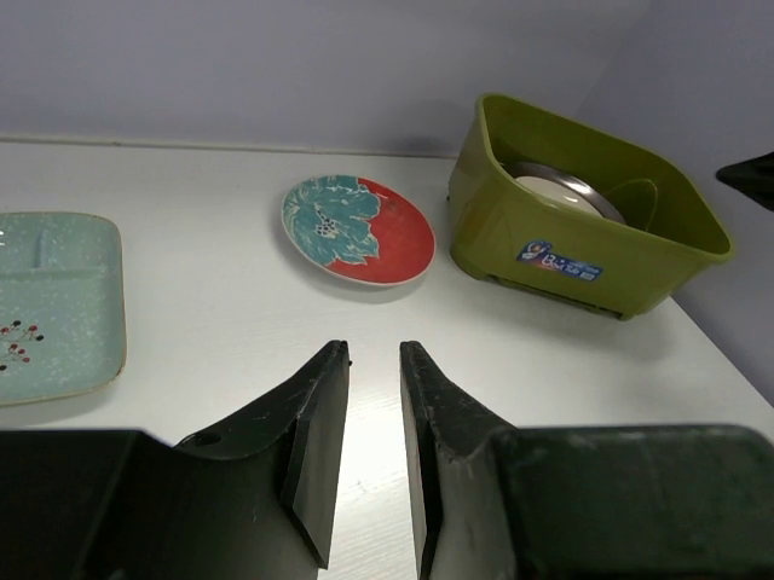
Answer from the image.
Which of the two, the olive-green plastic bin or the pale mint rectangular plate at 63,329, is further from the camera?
The olive-green plastic bin sits farther back.
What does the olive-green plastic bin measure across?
About 14.3 in, judging by the image.
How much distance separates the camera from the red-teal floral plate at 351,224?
I'd say 25.5 in.
